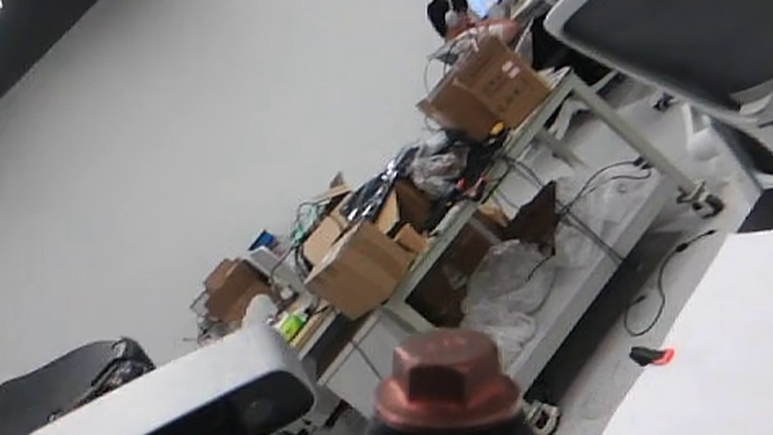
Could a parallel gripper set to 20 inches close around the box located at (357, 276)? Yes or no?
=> yes
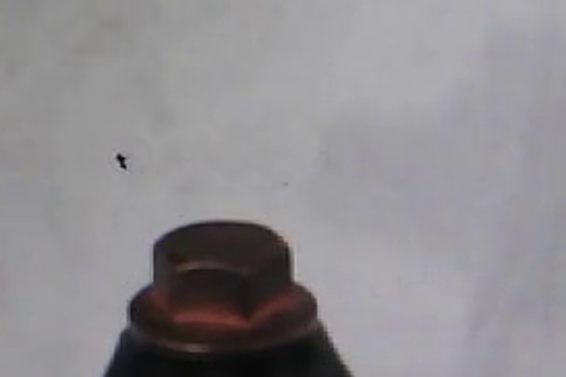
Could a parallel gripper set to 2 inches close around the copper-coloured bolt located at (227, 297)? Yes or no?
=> yes
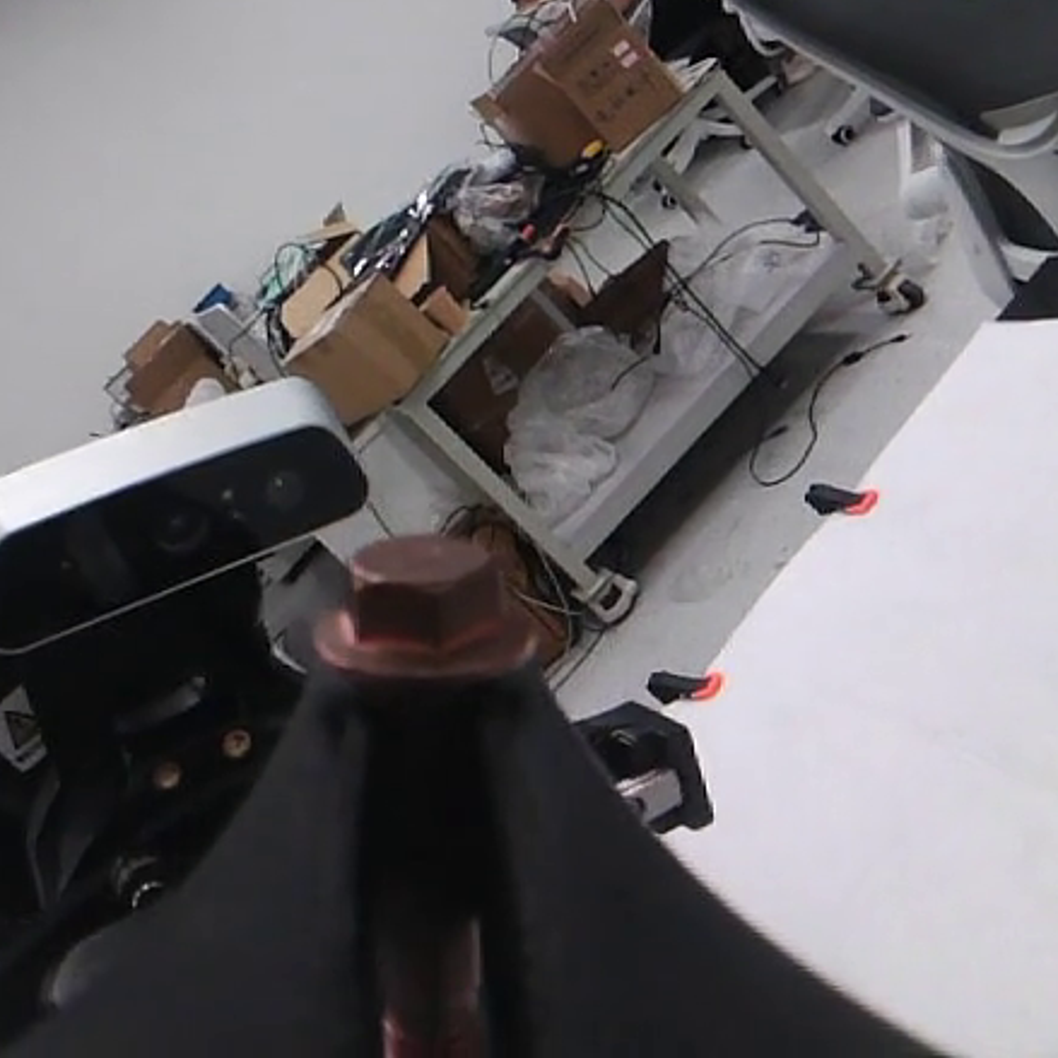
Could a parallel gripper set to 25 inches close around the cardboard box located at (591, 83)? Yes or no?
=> yes
